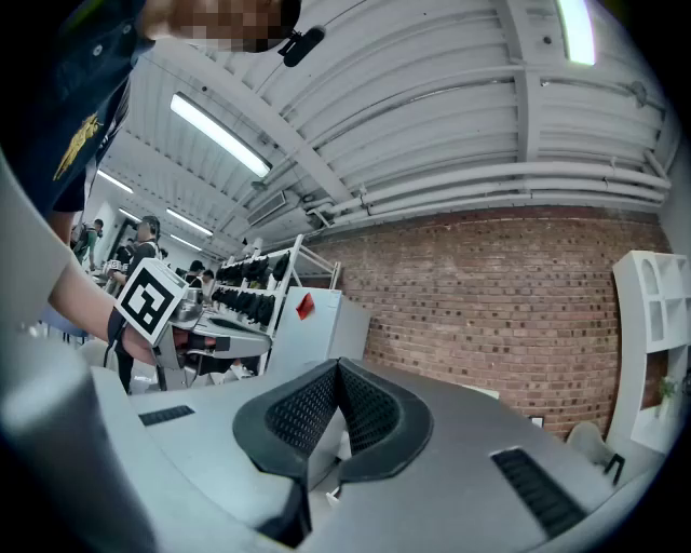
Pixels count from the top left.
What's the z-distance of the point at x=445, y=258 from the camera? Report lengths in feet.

4.1

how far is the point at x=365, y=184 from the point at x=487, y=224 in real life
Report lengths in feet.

4.3

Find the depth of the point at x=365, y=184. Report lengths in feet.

5.6

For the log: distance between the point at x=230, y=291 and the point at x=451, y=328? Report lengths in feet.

8.2

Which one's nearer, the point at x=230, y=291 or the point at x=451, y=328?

point at x=451, y=328

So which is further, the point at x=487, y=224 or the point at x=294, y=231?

point at x=294, y=231

